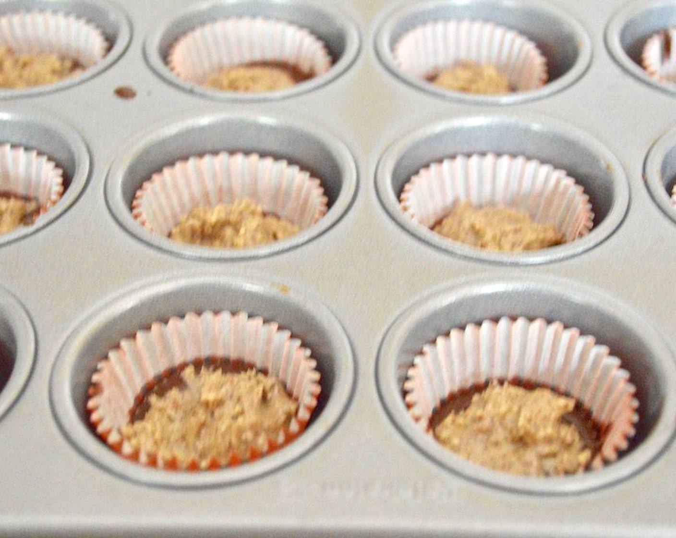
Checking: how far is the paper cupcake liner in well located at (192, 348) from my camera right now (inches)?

8.9 in.

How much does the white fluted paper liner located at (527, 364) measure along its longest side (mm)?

39 mm.

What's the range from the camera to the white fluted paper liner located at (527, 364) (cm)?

22.4 cm.

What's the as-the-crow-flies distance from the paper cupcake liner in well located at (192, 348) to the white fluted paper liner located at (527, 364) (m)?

0.061 m.

